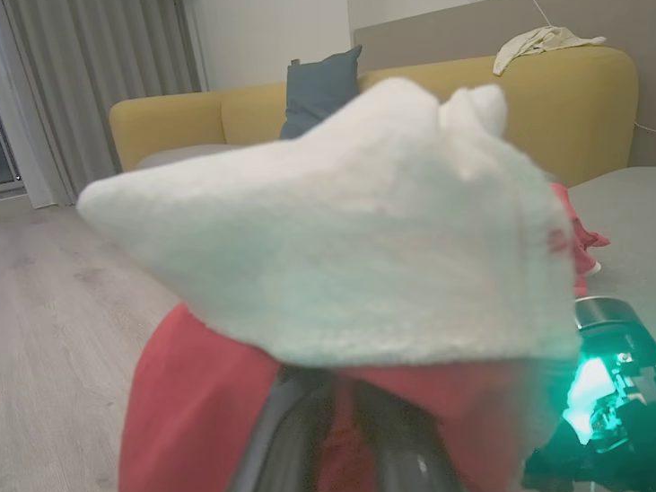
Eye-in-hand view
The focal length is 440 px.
The yellow sofa at 574,103 has a depth from the camera of 1.22 meters.
Seen from the camera, the surface at 587,109 lies at a depth of 1.21 meters.
As the crow flies, the surface at 57,460 to the yellow sofa at 574,103 is 1.54 meters.
The estimated depth of the surface at 298,87 from the camera is 2.03 meters.
Between the surface at 103,328 and the surface at 65,161, the one that comes first in depth is the surface at 103,328.
The picture puts the surface at 57,460 at a depth of 0.88 meters.
Seen from the camera, the surface at 42,338 lies at a depth of 1.38 meters.
The estimated distance from the surface at 298,87 to the surface at 103,328 is 1.30 meters.
